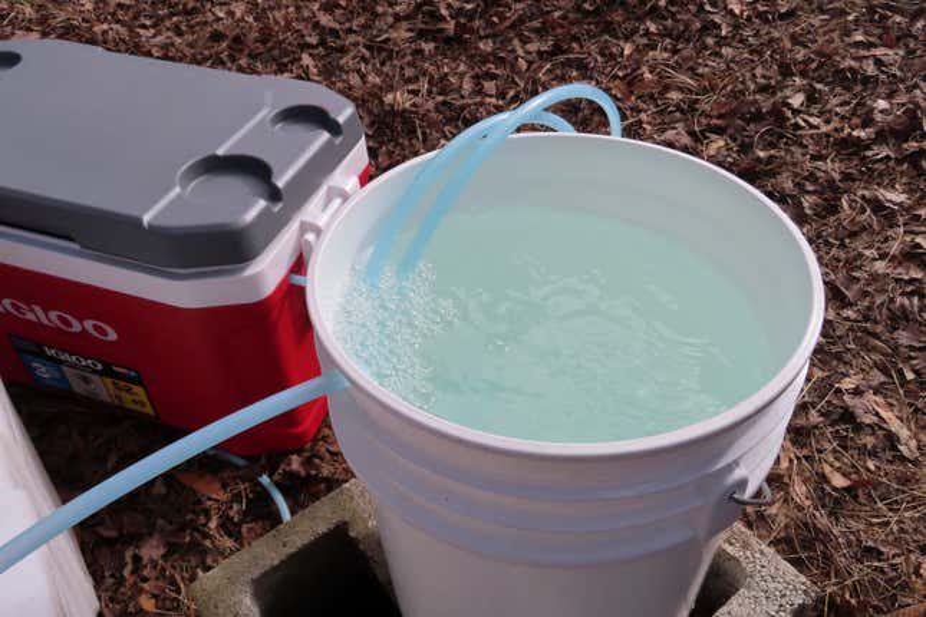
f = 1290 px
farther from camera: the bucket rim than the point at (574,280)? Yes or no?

No.

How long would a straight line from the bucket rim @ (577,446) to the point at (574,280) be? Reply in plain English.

Going straight from the bucket rim @ (577,446) to the point at (574,280) covers 29.5 cm.

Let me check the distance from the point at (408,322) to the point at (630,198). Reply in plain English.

The point at (630,198) lies at a distance from the point at (408,322) of about 20.3 cm.

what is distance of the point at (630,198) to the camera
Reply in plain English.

The point at (630,198) is at a depth of 102.1 cm.

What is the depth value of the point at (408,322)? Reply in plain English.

The point at (408,322) lies at roughly 98.3 cm from the camera.

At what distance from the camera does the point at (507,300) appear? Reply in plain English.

The point at (507,300) lies at roughly 102.4 cm from the camera.

